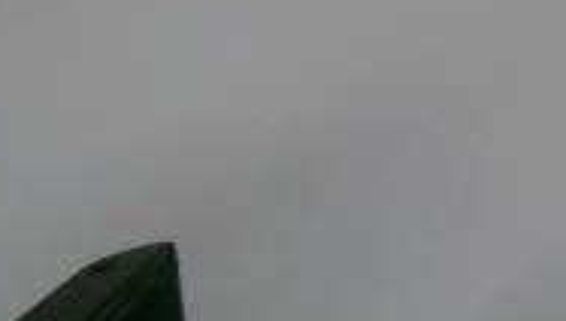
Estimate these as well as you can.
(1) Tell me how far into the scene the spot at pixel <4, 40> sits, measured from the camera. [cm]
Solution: approx. 22.2 cm
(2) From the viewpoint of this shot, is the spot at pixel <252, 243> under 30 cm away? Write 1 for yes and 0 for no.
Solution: 1
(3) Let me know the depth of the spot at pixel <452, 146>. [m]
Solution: approx. 0.179 m
